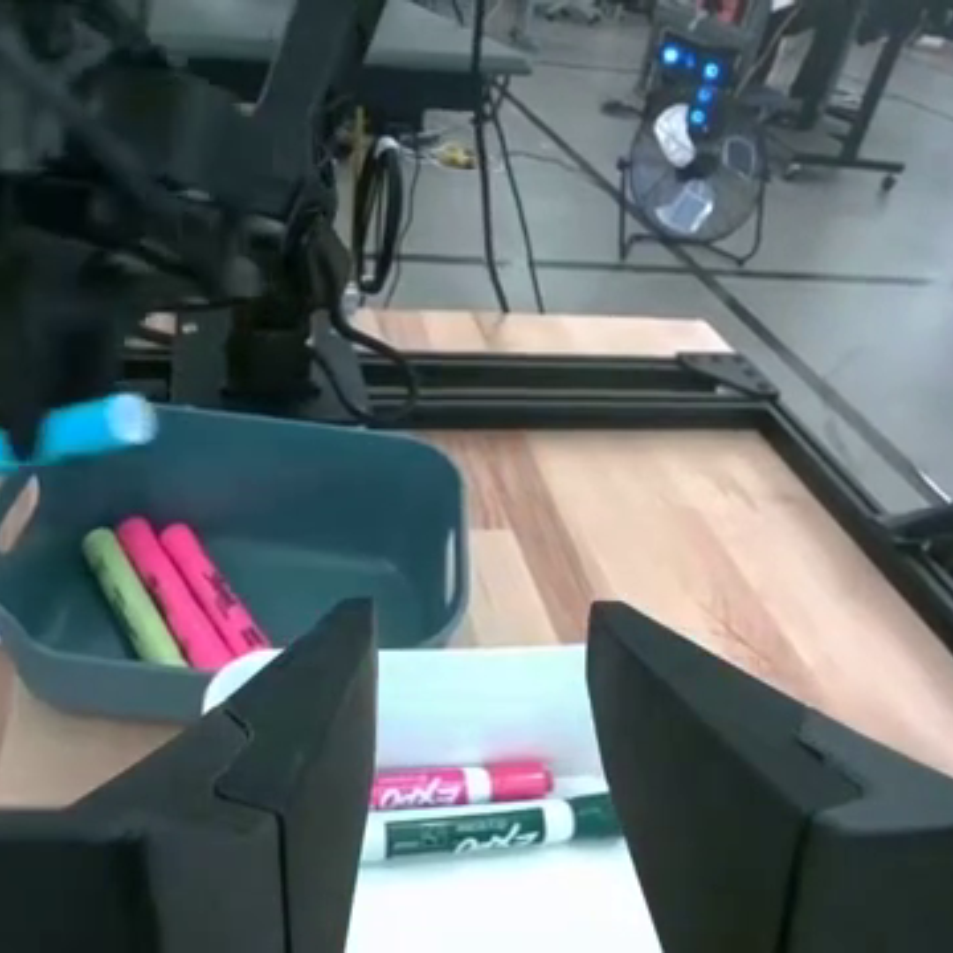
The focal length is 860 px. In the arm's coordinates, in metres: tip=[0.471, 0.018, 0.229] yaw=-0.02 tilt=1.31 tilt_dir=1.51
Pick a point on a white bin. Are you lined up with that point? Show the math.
White bin: at (480, 909)
Going straight down, the gripper lands: below the image
Error right in the image ≈ 0.055 m
Error up in the image ≈ 0.090 m
Image right, in the arm's axes = (cos(yaw), sin(yaw)) = (cos(-0.02), sin(-0.02)) = (1.000, -0.020)
Image up, in the arm's axes = (-sin(yaw), cos(yaw)) = (0.020, 1.000)
Move = error right × image right + error up × image up = 0.055 × (1.000, -0.020) + 0.090 × (0.020, 1.000) = (0.057, 0.089) m
Target = tip + move = (0.471, 0.018) + (0.057, 0.089) = (0.528, 0.107) m
Length of the move = √(0.057² + 0.089²) = 0.106 m
Lined up (within 0.02 m)? 0.106 ≥ 0.02, so no
